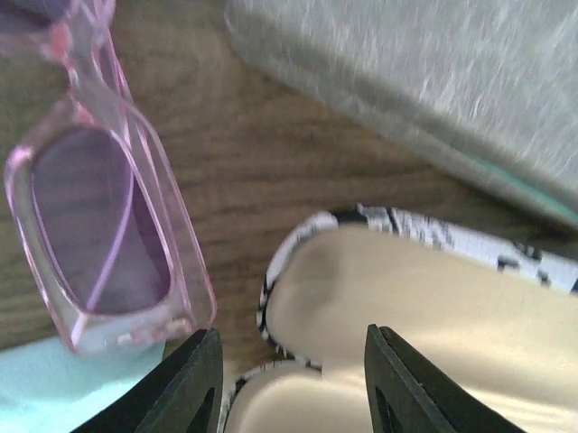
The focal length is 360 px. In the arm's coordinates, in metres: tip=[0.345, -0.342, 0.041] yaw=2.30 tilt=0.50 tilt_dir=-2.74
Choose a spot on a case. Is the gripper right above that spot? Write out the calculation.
Case: at (468, 83)
Where the gripper would land: (283, 327)
Gap right in the picture ≈ 0.047 m
Gap up in the picture ≈ 0.072 m
Picture right, in the arm's axes = (cos(yaw), sin(yaw)) = (cos(2.30), sin(2.30)) = (-0.666, 0.746)
Picture up, in the arm's axes = (-sin(yaw), cos(yaw)) = (-0.746, -0.666)
Move = gap right × picture right + gap up × picture up = 0.047 × (-0.666, 0.746) + 0.072 × (-0.746, -0.666) = (-0.085, -0.013) m
Target = tip + move = (0.345, -0.342) + (-0.085, -0.013) = (0.260, -0.355) m
Distance to move = √((-0.085)² + (-0.013)²) = 0.086 m
Lined up (within 0.02 m)? 0.086 ≥ 0.02, so no
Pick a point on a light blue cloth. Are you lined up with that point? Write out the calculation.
Light blue cloth: at (52, 390)
Where the gripper would land: (283, 327)
Gap right in the picture ≈ -0.073 m
Gap up in the picture ≈ -0.018 m
Picture right, in the arm's axes = (cos(yaw), sin(yaw)) = (cos(2.30), sin(2.30)) = (-0.666, 0.746)
Picture up, in the arm's axes = (-sin(yaw), cos(yaw)) = (-0.746, -0.666)
Move = gap right × picture right + gap up × picture up = -0.073 × (-0.666, 0.746) + (-0.018) × (-0.746, -0.666) = (0.062, -0.042) m
Target = tip + move = (0.345, -0.342) + (0.062, -0.042) = (0.407, -0.384) m
Distance to move = √(0.062² + (-0.042)²) = 0.075 m
Lined up (within 0.02 m)? 0.075 ≥ 0.02, so no
